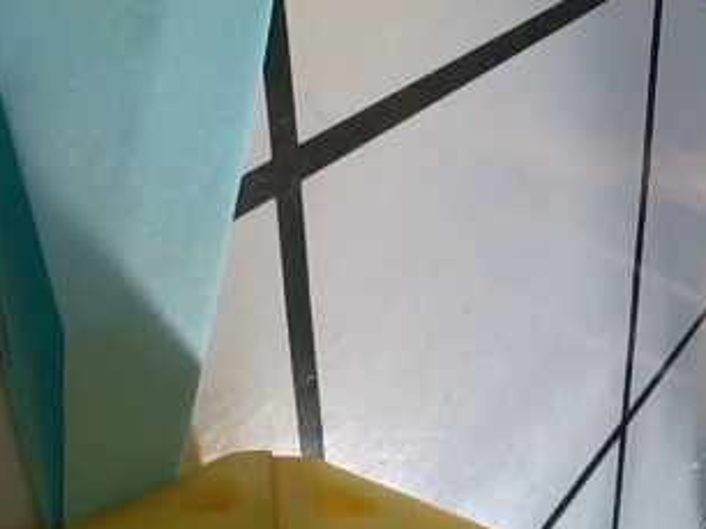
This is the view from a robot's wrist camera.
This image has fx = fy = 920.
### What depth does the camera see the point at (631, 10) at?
Roughly 15.2 cm.

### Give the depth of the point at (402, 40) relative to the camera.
Roughly 10.0 cm.

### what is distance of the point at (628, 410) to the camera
Roughly 20.9 cm.

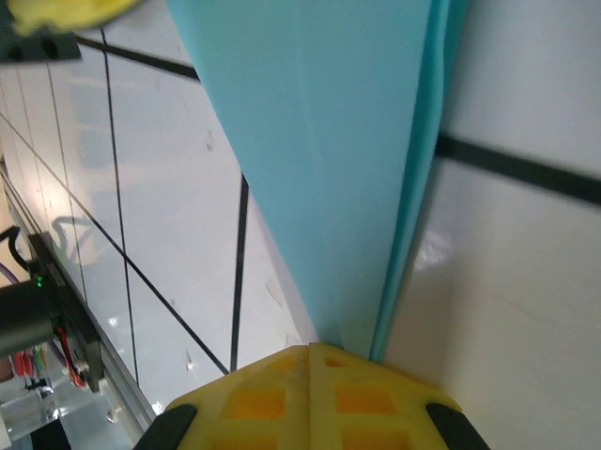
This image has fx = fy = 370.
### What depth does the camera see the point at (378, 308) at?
Roughly 7.9 cm.

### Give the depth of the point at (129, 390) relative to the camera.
Roughly 25.9 cm.

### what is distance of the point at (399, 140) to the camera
Roughly 6.6 cm.

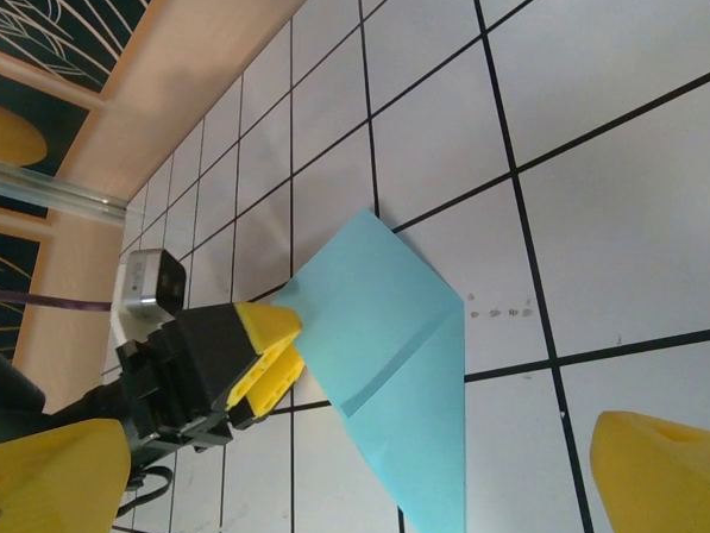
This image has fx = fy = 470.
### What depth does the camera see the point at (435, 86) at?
Roughly 30.8 cm.

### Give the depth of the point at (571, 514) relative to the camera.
Roughly 19.1 cm.

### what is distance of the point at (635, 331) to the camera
Roughly 19.0 cm.

